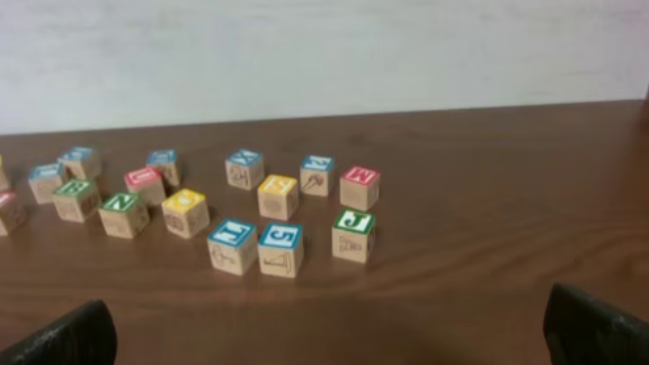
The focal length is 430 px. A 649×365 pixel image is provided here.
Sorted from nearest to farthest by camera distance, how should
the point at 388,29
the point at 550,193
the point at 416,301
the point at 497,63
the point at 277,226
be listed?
the point at 416,301
the point at 277,226
the point at 550,193
the point at 388,29
the point at 497,63

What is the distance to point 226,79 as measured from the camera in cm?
57.7

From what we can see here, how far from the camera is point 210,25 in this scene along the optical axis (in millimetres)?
537

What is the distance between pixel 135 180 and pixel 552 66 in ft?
1.858

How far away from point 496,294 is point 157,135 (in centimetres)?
46.0

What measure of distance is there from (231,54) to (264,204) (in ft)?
0.827

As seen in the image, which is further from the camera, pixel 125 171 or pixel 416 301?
pixel 125 171

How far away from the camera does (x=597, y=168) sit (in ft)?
1.562

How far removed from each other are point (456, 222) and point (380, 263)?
93mm

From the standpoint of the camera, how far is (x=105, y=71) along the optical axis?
558 millimetres

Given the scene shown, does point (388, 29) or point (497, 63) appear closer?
point (388, 29)

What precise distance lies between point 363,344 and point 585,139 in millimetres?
424

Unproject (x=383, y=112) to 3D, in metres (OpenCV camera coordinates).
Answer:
(0.086, -0.102, 0.620)

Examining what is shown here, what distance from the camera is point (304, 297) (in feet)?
1.063

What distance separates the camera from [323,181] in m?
0.433

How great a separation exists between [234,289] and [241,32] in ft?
1.154

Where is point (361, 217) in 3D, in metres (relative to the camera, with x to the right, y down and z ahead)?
(0.031, 0.029, 0.358)

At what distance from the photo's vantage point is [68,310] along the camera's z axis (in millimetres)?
317

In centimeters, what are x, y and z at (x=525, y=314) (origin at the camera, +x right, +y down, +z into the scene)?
(14.3, 9.4, 30.5)

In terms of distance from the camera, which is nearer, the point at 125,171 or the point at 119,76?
the point at 125,171

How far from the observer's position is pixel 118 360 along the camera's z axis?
28.0 centimetres

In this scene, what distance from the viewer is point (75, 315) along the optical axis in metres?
0.084

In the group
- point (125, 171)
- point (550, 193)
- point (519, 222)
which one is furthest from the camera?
point (125, 171)
